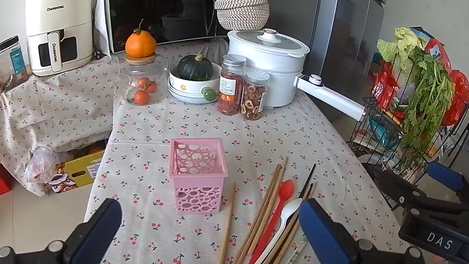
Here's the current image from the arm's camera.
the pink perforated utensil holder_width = 76 mm
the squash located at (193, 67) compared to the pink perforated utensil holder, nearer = The pink perforated utensil holder
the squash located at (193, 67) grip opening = 97 mm
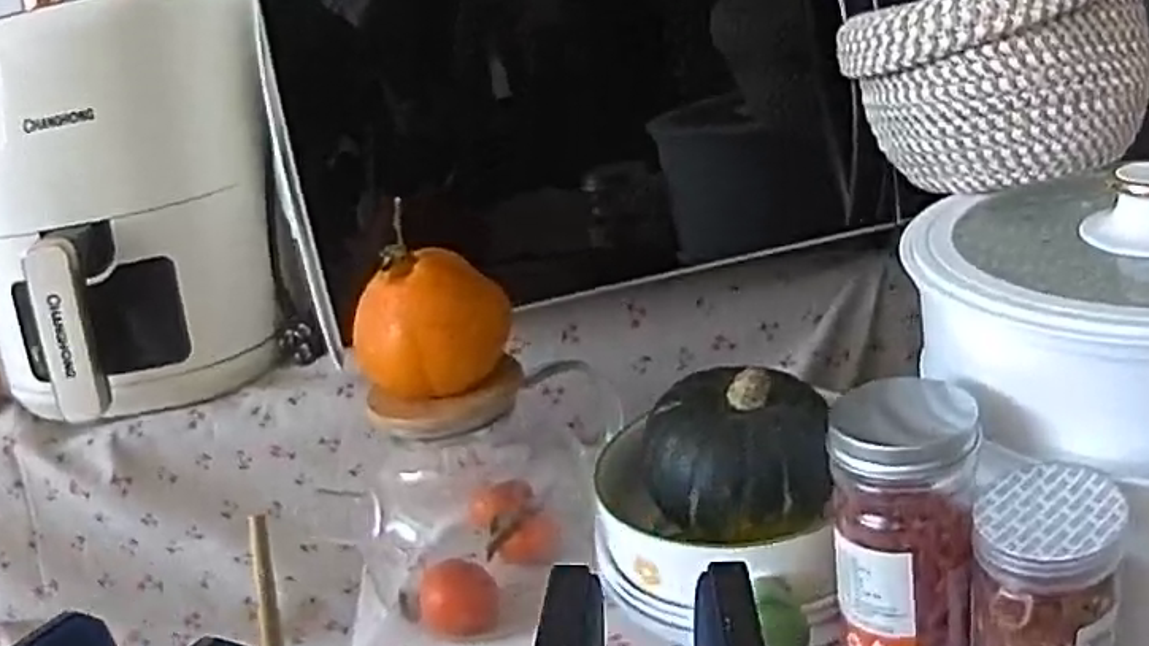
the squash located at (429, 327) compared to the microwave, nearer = The squash
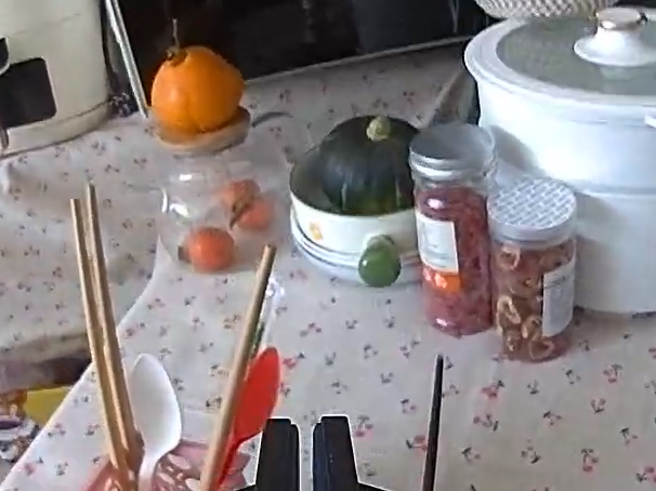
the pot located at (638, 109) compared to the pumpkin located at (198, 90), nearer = The pot
